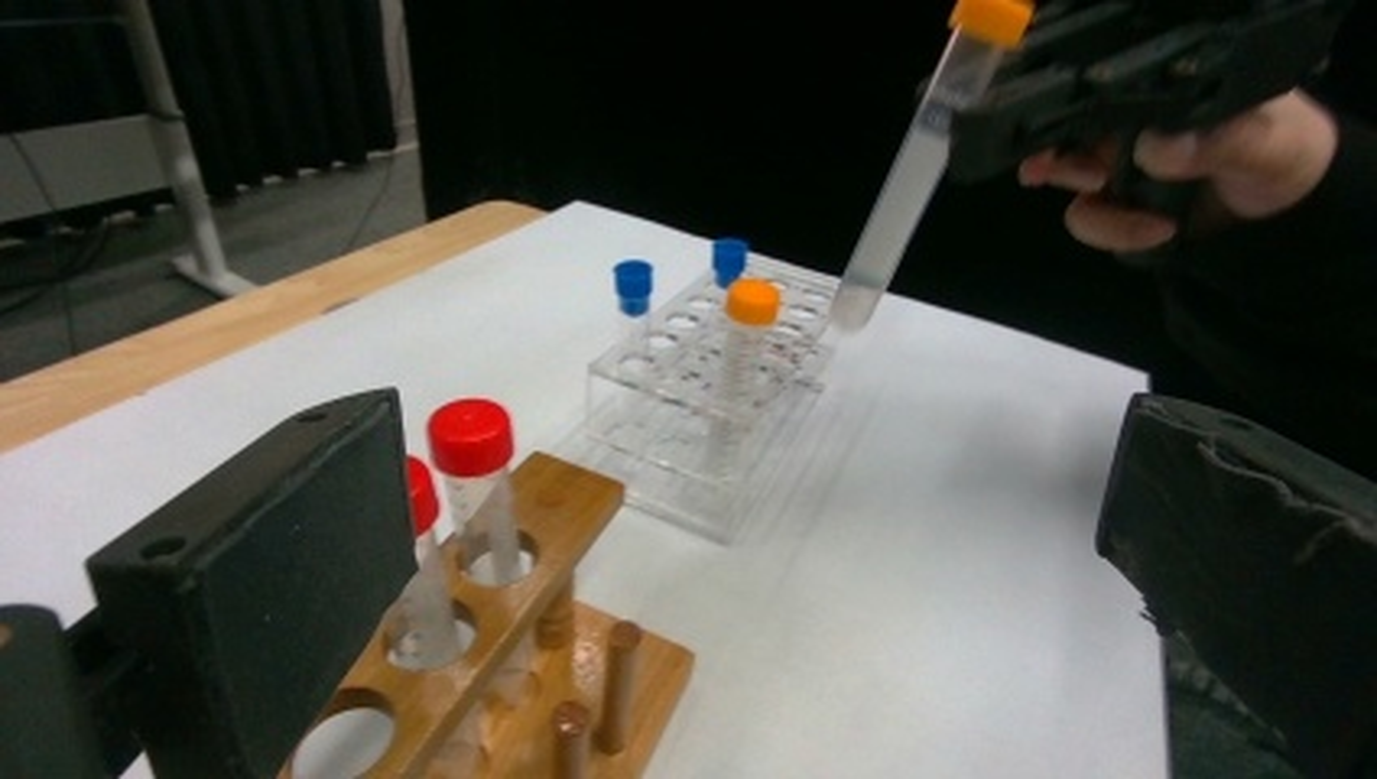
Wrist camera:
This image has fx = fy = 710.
Query: In terms of distance from the camera, is the blue cap at (729, 248) closer or farther than the red cap at (472, 423)?
Result: farther
Query: For the blue cap at (729, 248) to end up at the red cap at (472, 423), does it shift right or left?
Result: left
Query: Is the red cap at (472, 423) narrower than a width of 2 in?
Result: Yes
Query: In the image, is the blue cap at (729, 248) down or up with respect to the red cap at (472, 423)?
Result: up
